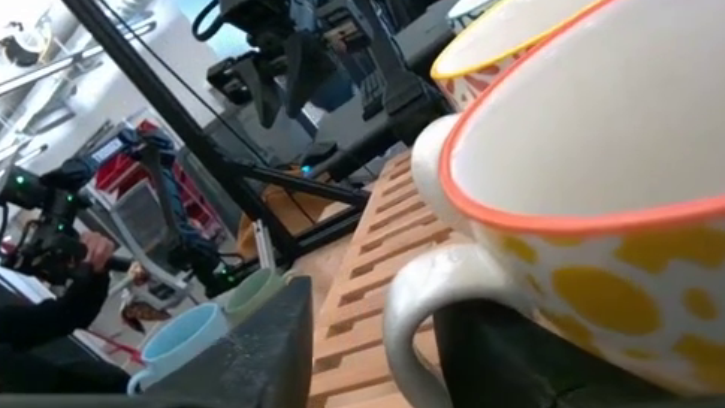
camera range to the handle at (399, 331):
92 mm
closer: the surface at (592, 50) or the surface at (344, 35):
the surface at (592, 50)
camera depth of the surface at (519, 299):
84 mm
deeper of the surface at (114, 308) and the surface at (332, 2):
the surface at (114, 308)
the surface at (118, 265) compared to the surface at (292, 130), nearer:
the surface at (118, 265)
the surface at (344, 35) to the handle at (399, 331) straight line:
429 mm
